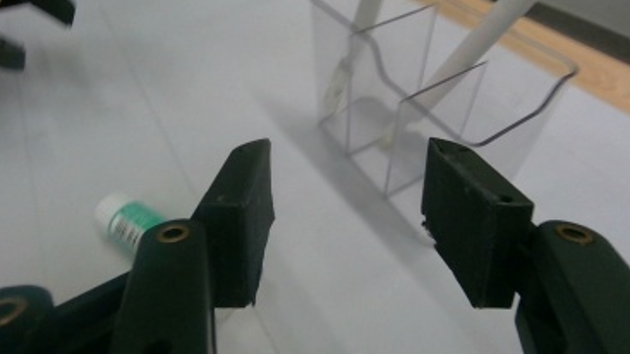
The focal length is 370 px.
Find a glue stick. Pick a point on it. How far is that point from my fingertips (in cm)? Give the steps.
Where the fingertips would meet: pixel (344, 169), depth ≈ 11.2 cm
Glue stick: pixel (127, 224), depth ≈ 20.2 cm
Ahead = object depth − fingertip depth = 20.2 − 11.2 = 9.0 cm
Right of the fingertips ≈ -11.0 cm
Down from the fingertips ≈ 3.5 cm
Total distance = √(ahead² + right² + down²) = √(9.0² + (-11.0)² + 3.5²) = 14.6 cm
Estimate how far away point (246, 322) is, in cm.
18.9
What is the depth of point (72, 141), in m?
0.28
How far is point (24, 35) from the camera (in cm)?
38.9
